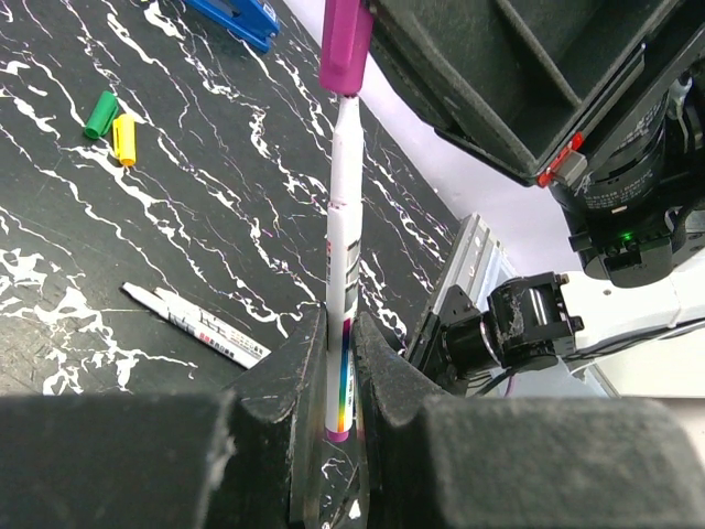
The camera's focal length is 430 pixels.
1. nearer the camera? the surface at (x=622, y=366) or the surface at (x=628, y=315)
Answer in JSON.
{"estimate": "surface at (x=628, y=315)"}
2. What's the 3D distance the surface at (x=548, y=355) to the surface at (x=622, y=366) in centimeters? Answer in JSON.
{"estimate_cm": 67.5}
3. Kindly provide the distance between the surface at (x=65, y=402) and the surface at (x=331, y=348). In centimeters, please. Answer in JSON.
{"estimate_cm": 11.2}
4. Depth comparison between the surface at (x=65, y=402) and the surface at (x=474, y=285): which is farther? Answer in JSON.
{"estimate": "surface at (x=474, y=285)"}
